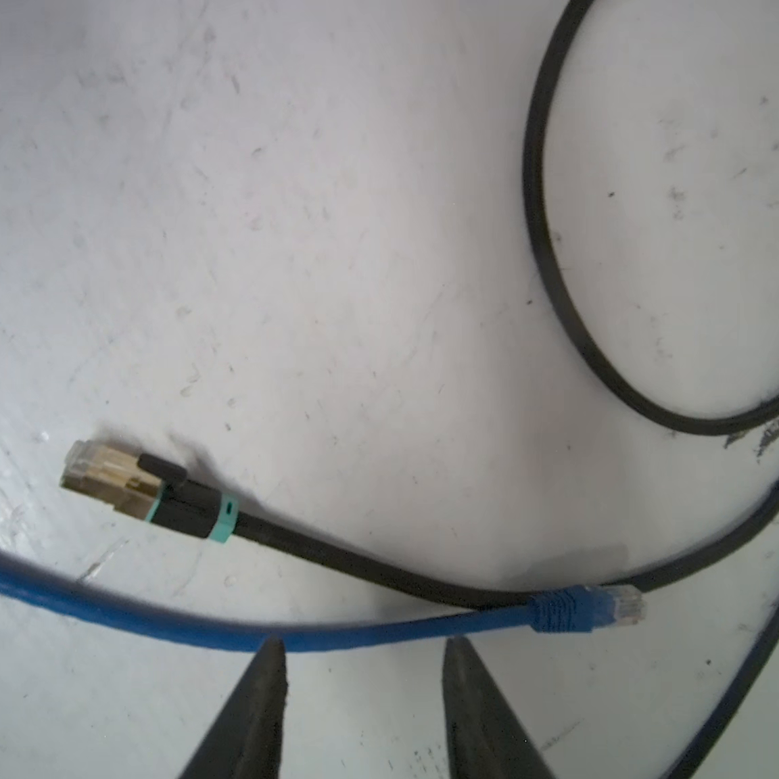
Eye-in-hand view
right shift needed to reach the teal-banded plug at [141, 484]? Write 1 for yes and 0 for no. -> 0
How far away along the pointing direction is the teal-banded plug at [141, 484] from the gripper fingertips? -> 3.4 centimetres
